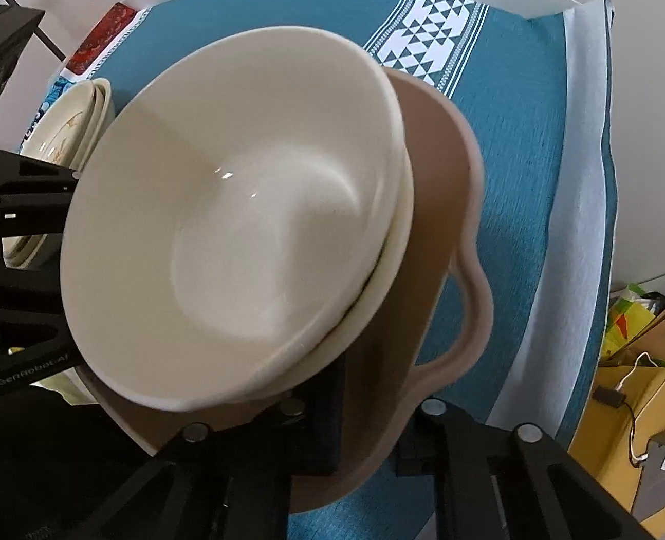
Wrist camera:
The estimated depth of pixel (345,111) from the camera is 79 millimetres.
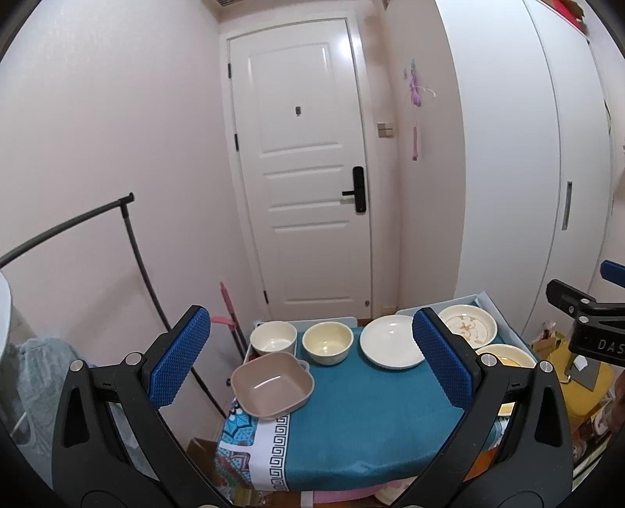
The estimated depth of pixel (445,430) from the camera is 277 millimetres.
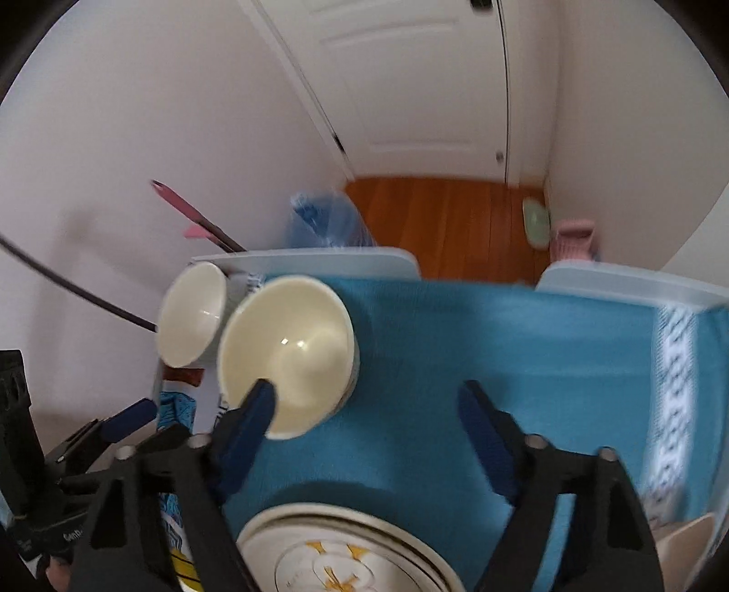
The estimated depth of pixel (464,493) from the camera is 160 millimetres.
